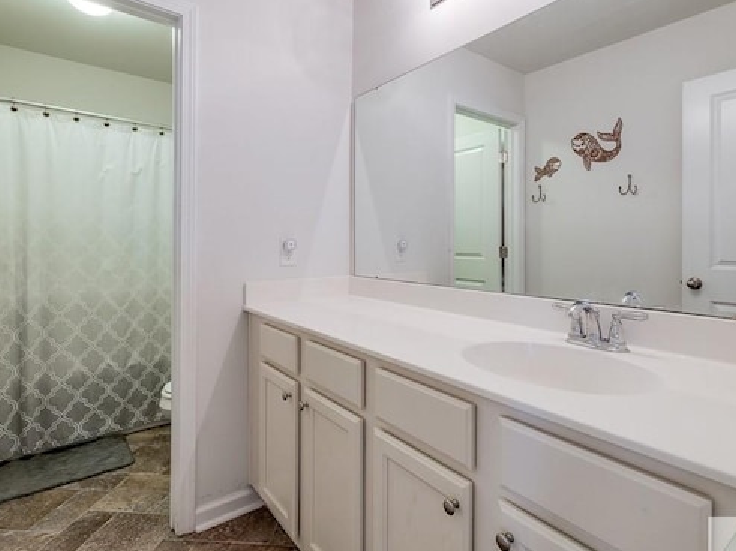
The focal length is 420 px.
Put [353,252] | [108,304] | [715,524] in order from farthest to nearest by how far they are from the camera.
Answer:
[108,304] → [353,252] → [715,524]

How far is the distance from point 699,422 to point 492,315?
32.9 inches

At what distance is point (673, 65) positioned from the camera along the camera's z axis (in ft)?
3.53

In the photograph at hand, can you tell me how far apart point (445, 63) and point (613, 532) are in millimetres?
1585

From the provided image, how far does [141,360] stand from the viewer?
8.65 ft

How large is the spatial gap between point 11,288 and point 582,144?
108 inches

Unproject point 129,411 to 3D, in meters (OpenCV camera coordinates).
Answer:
(-1.43, 0.81, 2.59)

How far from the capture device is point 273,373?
1.57 meters

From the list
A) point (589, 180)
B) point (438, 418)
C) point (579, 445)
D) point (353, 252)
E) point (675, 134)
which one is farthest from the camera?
point (353, 252)

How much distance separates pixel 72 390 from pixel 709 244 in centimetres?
296

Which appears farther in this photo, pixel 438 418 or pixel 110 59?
pixel 110 59

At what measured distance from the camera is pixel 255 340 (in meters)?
1.73

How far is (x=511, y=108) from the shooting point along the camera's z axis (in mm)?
1454

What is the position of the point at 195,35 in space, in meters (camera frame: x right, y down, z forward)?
(-0.66, -0.93, 1.61)

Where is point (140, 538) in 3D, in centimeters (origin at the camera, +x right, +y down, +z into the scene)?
(-86, 99, 164)

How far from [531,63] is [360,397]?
123cm

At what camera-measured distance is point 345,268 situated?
2087mm

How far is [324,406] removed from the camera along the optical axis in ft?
4.23

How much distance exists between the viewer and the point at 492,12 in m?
1.43

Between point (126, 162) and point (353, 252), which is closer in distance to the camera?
point (353, 252)

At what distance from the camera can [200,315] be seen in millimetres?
1676

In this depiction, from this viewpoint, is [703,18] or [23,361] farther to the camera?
[23,361]

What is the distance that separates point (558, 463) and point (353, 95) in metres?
1.87
